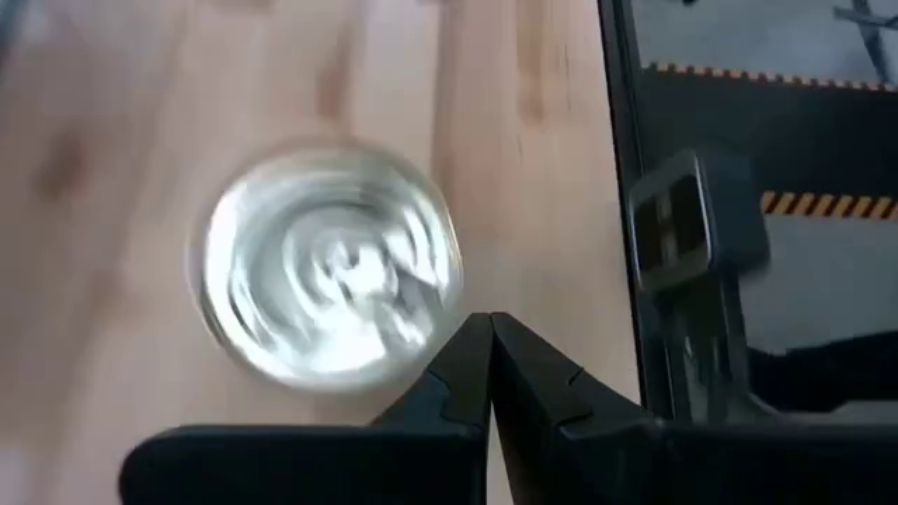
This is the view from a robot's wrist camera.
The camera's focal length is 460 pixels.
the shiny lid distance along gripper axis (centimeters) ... 5.7
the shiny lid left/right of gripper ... left
